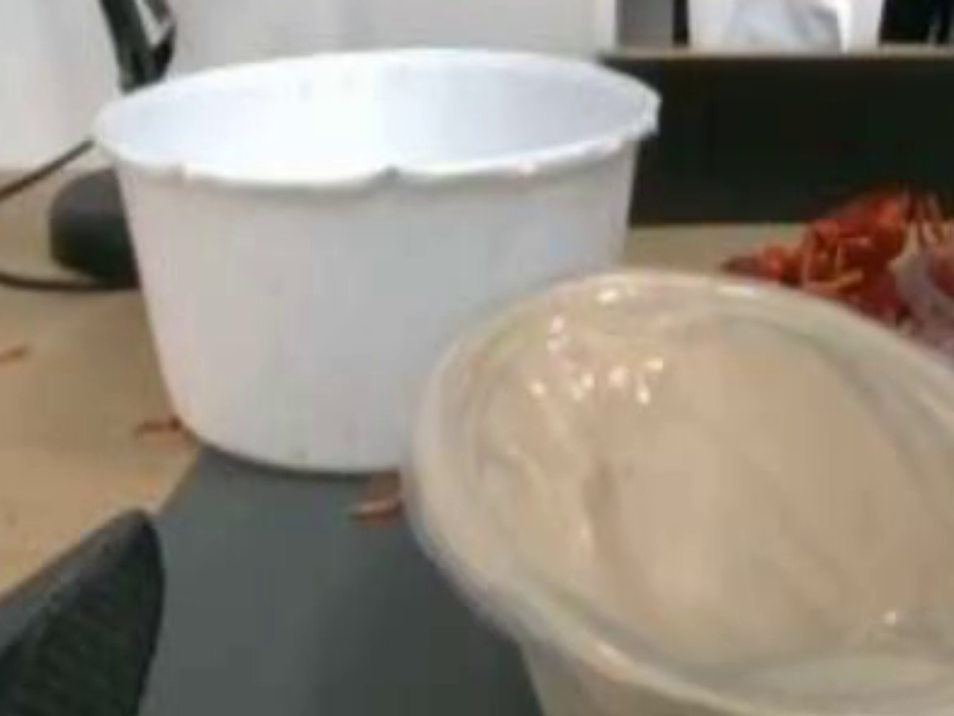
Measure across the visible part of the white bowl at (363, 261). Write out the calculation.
Real size ≈ 17.6 cm
Edges: (141, 273), (619, 248)
Size in pixels = √((619 − 141)² + (273 − 248)²) = 479 px
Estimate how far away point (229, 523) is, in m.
0.408
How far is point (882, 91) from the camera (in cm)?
70.0
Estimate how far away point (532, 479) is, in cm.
30.9
